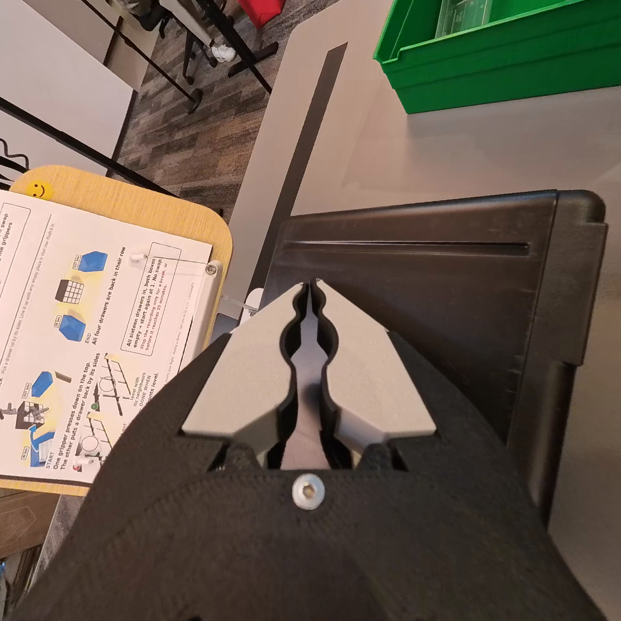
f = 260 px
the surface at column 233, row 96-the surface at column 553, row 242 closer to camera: The surface at column 553, row 242
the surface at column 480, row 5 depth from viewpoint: 0.36 meters
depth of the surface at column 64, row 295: 0.28 meters
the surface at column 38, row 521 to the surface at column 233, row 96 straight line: 4.04 meters
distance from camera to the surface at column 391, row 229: 0.14 meters
